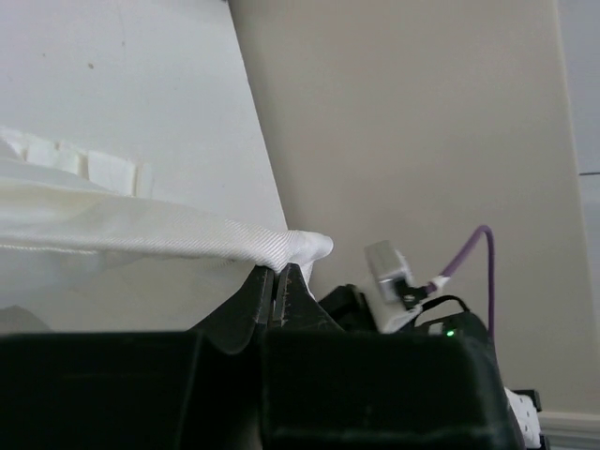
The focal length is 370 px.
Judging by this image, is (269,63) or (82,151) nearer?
(82,151)

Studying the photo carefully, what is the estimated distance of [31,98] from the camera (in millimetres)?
372

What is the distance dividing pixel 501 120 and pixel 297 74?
1.309 feet

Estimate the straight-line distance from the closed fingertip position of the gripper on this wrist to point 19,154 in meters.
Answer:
0.34

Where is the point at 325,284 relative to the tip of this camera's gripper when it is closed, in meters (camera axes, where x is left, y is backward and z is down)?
(-0.083, -0.716, 0.114)

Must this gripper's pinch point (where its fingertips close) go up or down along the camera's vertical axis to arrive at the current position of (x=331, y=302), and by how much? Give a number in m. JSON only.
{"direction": "down", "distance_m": 0.052}

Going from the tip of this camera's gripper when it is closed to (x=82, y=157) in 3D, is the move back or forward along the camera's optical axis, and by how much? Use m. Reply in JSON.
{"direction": "forward", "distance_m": 0.263}

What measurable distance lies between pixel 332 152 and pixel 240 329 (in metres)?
0.73

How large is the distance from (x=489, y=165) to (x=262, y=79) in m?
0.49

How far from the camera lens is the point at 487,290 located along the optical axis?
72.6 centimetres

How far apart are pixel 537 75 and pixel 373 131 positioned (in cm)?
28.4

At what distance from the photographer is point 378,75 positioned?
0.70 m

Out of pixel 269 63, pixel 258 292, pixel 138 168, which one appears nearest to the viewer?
pixel 258 292

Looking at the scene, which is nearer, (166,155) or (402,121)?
(166,155)

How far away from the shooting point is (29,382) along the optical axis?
0.03 metres

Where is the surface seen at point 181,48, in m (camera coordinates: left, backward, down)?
(0.183, -0.599, -0.296)

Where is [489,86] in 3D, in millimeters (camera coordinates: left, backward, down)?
(-342, -633, -246)

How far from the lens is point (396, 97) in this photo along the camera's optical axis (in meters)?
0.70

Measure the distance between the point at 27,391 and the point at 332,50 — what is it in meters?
0.79

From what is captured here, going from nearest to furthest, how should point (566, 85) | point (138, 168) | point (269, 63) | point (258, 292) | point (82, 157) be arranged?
point (258, 292) < point (82, 157) < point (138, 168) < point (566, 85) < point (269, 63)

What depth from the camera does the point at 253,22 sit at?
2.540ft

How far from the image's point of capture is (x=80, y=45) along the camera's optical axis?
432 millimetres

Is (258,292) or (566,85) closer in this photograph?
(258,292)

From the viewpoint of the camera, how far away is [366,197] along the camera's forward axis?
0.78 metres

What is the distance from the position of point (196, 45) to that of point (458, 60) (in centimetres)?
46.1

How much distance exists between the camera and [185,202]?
0.55 m

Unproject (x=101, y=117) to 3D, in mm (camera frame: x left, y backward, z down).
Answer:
(232, -443, -135)
